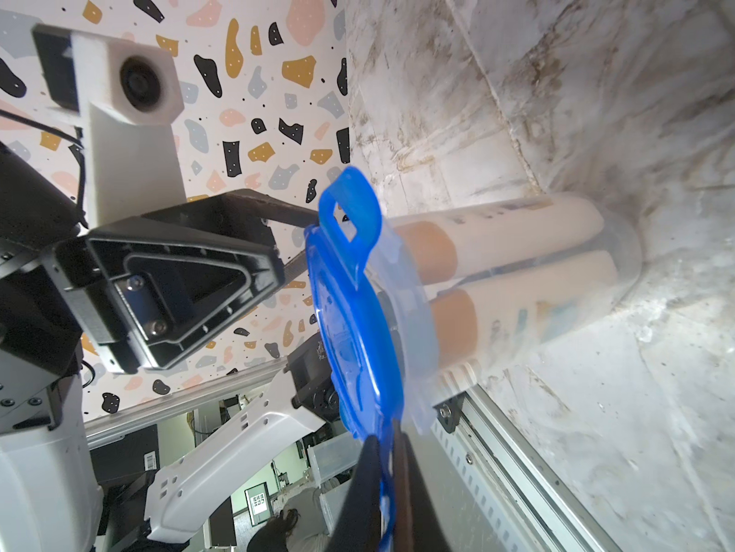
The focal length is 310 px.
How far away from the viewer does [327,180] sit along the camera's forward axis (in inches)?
23.05

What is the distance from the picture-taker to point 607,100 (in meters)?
0.146

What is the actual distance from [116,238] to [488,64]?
23.5 centimetres

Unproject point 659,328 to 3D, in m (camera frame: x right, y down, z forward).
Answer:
(0.146, 0.024, 0.145)

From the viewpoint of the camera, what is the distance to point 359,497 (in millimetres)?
70

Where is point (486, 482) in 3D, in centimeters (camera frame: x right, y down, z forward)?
(12.3, 19.7, 31.1)

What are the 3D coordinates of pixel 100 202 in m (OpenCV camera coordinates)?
(-0.116, -0.030, 0.142)

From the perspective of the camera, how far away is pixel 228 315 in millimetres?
142

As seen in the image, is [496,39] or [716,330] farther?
[496,39]

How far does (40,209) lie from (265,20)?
407mm

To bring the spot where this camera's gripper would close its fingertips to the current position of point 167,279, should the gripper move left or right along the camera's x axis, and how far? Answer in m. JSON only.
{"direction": "left", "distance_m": 0.095}

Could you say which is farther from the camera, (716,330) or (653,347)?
(653,347)

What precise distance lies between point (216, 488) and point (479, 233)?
378 millimetres

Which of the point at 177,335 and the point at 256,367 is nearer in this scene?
the point at 177,335

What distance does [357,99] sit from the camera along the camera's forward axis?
41.9 cm

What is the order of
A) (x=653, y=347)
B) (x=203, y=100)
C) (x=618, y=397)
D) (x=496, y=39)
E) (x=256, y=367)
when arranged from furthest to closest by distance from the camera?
(x=256, y=367), (x=203, y=100), (x=496, y=39), (x=618, y=397), (x=653, y=347)

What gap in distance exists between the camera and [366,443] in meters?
0.088

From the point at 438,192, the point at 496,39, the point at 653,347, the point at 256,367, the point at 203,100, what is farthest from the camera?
the point at 256,367

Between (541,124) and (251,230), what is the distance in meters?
0.186

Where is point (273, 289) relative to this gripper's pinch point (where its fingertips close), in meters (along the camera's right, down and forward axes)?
(-0.045, -0.045, 0.035)

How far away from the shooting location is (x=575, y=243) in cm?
14.8

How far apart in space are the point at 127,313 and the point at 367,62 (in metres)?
0.357

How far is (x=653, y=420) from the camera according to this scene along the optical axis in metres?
0.155

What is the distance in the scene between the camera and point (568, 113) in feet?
0.539

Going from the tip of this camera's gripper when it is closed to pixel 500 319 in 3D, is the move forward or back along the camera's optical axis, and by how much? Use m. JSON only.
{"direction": "forward", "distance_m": 0.026}

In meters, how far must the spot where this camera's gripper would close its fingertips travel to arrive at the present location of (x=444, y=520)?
0.440

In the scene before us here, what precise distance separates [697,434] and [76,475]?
1.466ft
